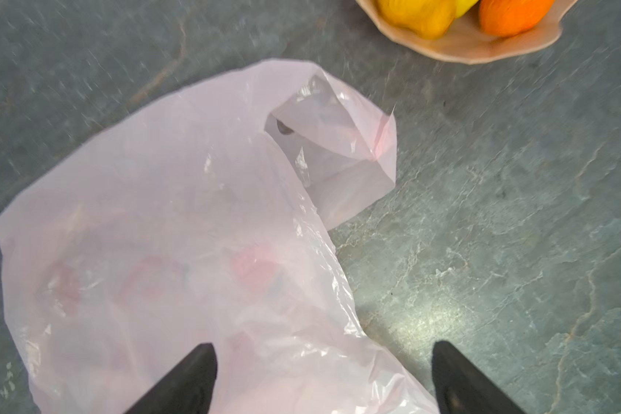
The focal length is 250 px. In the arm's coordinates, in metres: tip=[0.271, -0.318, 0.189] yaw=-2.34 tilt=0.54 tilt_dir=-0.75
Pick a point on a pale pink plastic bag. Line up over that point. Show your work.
Pale pink plastic bag: pixel (175, 247)
Spot straight below the gripper: (317, 278)
Gap right in the picture ≈ -0.157 m
Gap up in the picture ≈ 0.033 m
Picture right, in the arm's axes = (cos(yaw), sin(yaw)) = (cos(-2.34), sin(-2.34)) = (-0.696, -0.718)
Picture up, in the arm's axes = (-sin(yaw), cos(yaw)) = (0.718, -0.696)
Move = gap right × picture right + gap up × picture up = -0.157 × (-0.696, -0.718) + 0.033 × (0.718, -0.696) = (0.133, 0.090) m
Target = tip + move = (0.271, -0.318) + (0.133, 0.090) = (0.404, -0.228) m
Length of the move = √(0.133² + 0.090²) = 0.161 m
Lined up before the move (within 0.02 m)? 0.161 ≥ 0.02, so no
